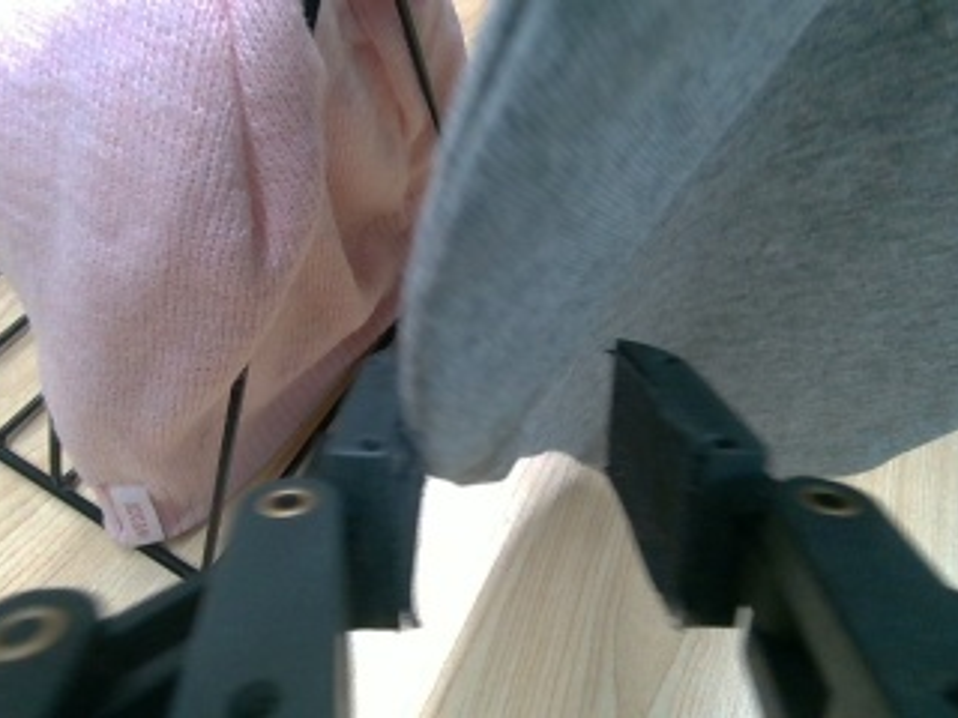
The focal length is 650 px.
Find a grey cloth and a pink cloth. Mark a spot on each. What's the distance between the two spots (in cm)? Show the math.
Grey cloth: pixel (761, 186), depth ≈ 12.5 cm
Pink cloth: pixel (184, 145), depth ≈ 11.1 cm
Difference across the image ≈ 10.6 cm
Depth difference = 12.5 - 11.1 = 1.4 cm
Straight-line distance = √(difference across the image² + depth difference²) = √(10.6² + 1.4²) = 10.7 cm
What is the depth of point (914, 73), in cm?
10.8
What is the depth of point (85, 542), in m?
0.217
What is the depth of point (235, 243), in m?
0.123
